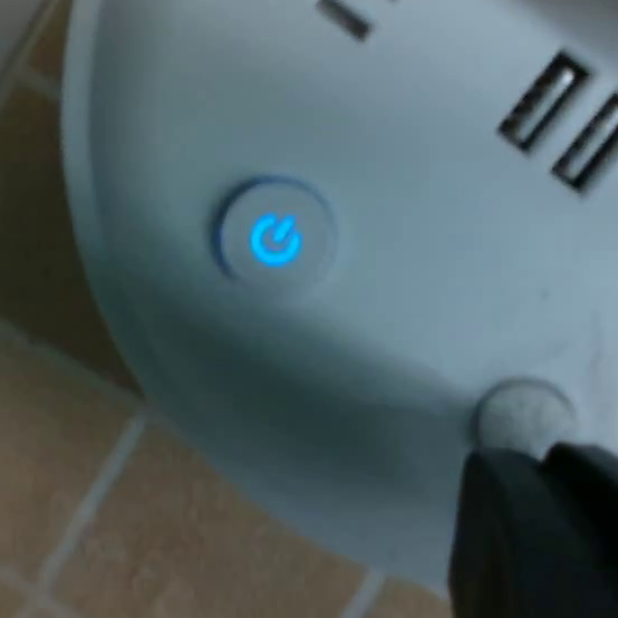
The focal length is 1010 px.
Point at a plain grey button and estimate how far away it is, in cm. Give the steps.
Location: (523, 412)
Endpoints: (476, 409), (576, 425)
Size in the image = sqrt((576 - 476)^2 + (425 - 409)^2) = 101 px
True size: about 1.3 cm
Distance from the camera = focal length * true size / size in the image = 1010 * 1.3 / 101 = 13.0 cm
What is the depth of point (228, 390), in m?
0.139
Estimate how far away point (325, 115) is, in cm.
13.1
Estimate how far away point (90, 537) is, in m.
0.178
